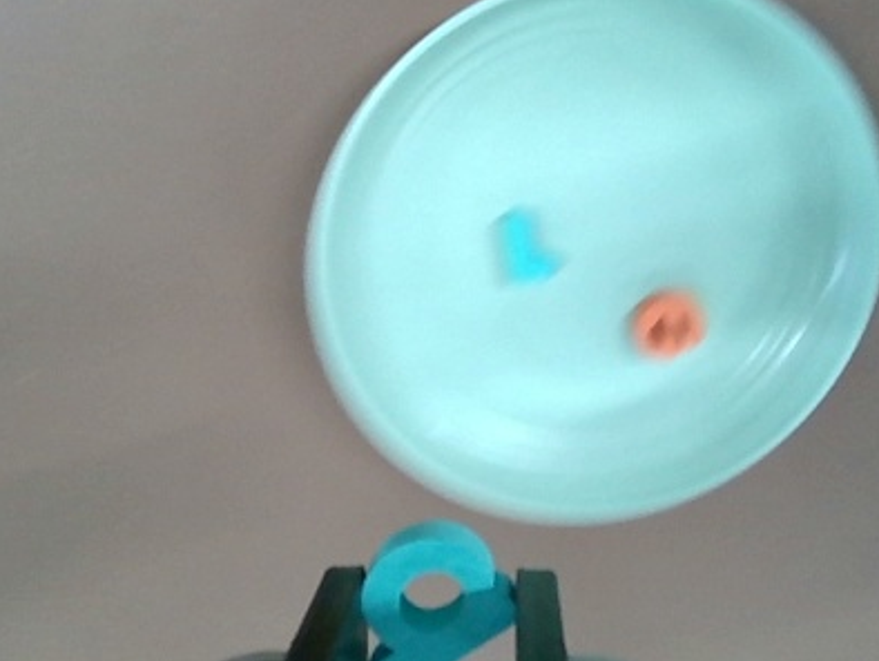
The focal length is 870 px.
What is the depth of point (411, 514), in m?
0.357
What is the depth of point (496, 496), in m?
0.329
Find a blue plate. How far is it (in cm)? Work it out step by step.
Pixel: (616, 135)
Edges: (387, 454), (811, 30)
Size in the image = sqrt((811 - 387)^2 + (454 - 30)^2) = 600 px
True size ≈ 20.3 cm
Depth = focal length * true size / size in the image = 870 * 20.3 / 600 = 29.4 cm
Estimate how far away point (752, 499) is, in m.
0.370
